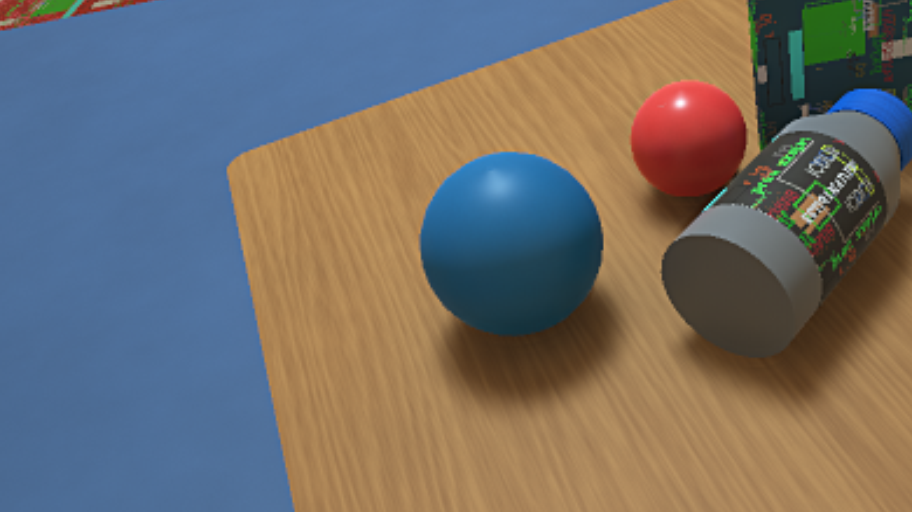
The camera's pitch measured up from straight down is 55 degrees.
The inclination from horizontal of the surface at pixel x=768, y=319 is 90 degrees.
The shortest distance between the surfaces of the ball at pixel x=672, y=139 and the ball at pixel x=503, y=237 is 3 centimetres.
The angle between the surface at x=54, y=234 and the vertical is 90 degrees.
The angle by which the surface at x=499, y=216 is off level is 37 degrees.
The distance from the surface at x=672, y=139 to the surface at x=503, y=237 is 8 centimetres.
